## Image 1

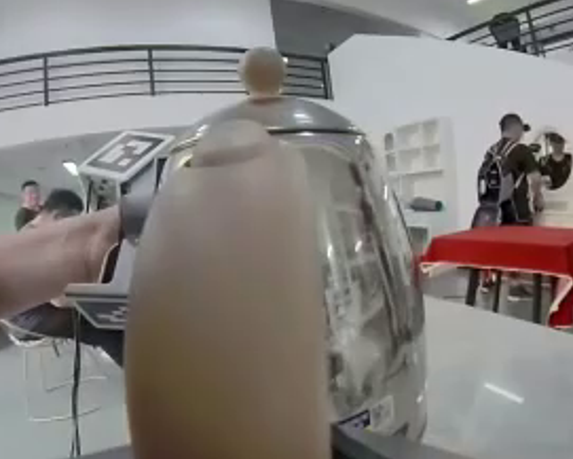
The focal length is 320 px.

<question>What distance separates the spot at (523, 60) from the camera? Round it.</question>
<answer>Approximately 9 feet.</answer>
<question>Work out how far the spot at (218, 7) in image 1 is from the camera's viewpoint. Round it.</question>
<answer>Approximately 16 feet.</answer>
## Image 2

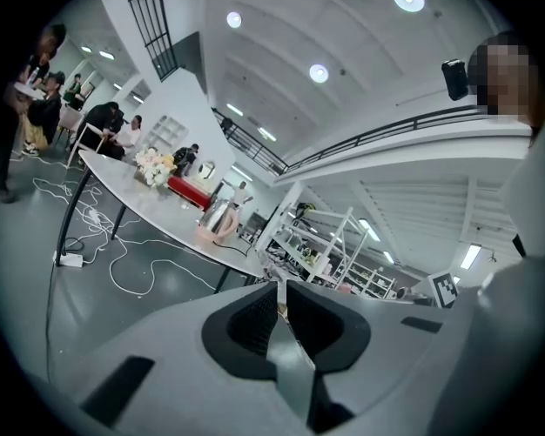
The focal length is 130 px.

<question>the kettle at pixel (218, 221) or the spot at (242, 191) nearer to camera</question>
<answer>The kettle at pixel (218, 221).</answer>
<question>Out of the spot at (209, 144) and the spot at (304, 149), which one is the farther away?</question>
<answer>The spot at (304, 149).</answer>
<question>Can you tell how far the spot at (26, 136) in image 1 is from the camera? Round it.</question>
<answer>Approximately 12 feet.</answer>
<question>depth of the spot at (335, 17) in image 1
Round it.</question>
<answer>Approximately 19 feet.</answer>
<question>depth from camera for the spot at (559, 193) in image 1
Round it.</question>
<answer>Approximately 8 feet.</answer>
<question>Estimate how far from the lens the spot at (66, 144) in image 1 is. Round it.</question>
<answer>Approximately 14 feet.</answer>
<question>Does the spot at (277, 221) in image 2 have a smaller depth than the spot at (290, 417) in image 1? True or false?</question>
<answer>False.</answer>
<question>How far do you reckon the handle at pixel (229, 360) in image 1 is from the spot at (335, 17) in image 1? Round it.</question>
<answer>Approximately 23 feet.</answer>
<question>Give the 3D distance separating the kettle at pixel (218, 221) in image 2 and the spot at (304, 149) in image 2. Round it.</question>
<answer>Approximately 21 feet.</answer>
